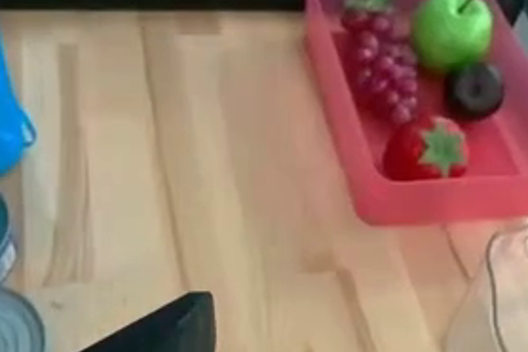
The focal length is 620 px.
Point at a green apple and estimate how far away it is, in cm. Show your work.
Position in the image: (454, 19)
Edges: (411, 30), (492, 30)
Size in pixels = 492 − 411 = 81 px
Real size ≈ 7.6 cm
Distance = focal length × real size / size in pixels = 620 × 7.6 / 81 = 58.2 cm
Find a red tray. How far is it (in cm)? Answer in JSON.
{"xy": [509, 185], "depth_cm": 47.7}
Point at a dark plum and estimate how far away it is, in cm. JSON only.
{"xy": [477, 86], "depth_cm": 56.5}
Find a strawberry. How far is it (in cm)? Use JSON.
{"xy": [430, 151], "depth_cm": 47.8}
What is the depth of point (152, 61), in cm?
54.2
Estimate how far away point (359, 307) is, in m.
0.448
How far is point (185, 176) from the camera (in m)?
0.479
